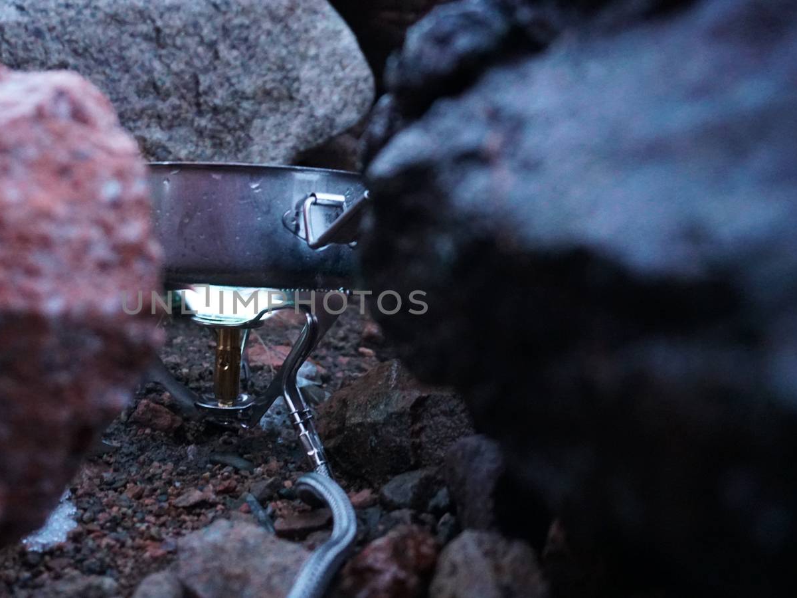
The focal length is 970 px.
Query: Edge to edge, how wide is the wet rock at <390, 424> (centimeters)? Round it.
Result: 8 centimetres.
